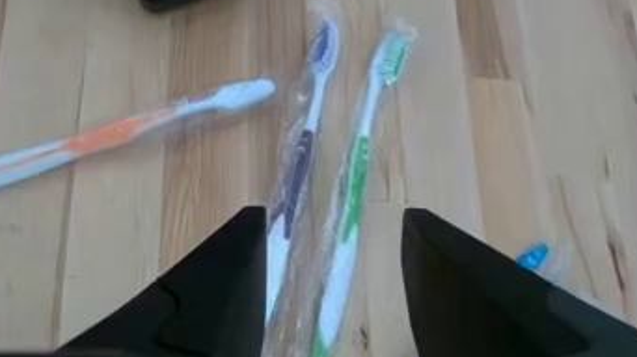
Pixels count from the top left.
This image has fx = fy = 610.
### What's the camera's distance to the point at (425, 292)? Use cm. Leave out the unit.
9.5

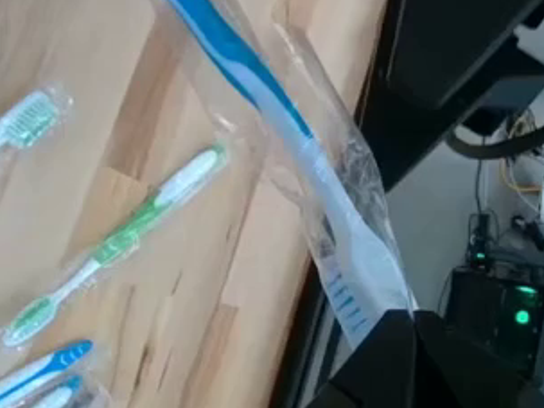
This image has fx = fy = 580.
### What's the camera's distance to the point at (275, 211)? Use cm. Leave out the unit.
48.2

